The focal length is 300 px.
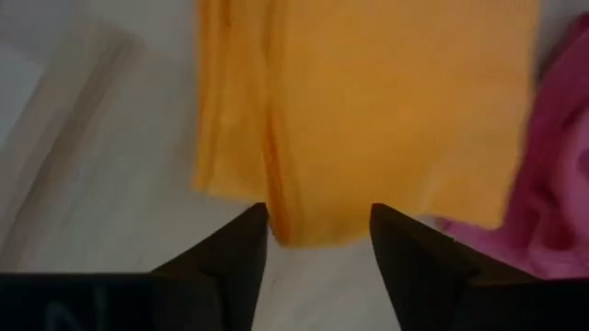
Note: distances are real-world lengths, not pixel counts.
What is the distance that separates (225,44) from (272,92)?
0.082 ft

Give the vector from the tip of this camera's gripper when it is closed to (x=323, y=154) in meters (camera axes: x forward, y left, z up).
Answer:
(0.020, -0.001, 0.025)

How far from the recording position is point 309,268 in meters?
0.147

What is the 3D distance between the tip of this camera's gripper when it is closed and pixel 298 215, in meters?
0.022

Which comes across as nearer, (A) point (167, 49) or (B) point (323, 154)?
(A) point (167, 49)

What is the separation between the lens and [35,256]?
0.365 ft

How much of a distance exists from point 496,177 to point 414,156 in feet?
0.160

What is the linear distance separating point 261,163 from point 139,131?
0.157ft

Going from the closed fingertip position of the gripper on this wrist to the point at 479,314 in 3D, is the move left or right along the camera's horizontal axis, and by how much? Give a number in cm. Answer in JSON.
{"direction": "right", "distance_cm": 2.3}

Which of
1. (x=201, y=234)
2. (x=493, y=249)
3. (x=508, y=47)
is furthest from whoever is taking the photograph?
(x=493, y=249)

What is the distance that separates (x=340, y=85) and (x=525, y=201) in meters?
0.125

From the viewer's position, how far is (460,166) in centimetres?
14.7

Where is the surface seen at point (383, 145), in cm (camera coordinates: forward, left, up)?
(13.6, -3.9, 1.0)

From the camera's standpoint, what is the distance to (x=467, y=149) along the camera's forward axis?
148 millimetres

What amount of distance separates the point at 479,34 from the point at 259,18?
0.107 metres

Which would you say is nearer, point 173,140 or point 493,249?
point 173,140

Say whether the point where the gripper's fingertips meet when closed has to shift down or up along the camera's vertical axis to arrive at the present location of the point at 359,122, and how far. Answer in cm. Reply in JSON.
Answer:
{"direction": "up", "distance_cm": 3.9}

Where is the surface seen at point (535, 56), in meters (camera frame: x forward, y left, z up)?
(0.158, -0.128, 0.060)

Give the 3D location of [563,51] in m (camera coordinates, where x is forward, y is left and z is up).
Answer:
(0.160, -0.145, 0.064)

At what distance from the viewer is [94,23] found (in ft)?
0.329

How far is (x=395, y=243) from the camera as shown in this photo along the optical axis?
8.5 cm

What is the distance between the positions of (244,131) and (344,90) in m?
0.046

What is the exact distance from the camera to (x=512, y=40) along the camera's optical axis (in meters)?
0.148

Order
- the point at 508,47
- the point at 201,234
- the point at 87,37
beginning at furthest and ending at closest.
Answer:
the point at 508,47 → the point at 201,234 → the point at 87,37

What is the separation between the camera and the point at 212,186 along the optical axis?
122 millimetres

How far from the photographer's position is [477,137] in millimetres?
149
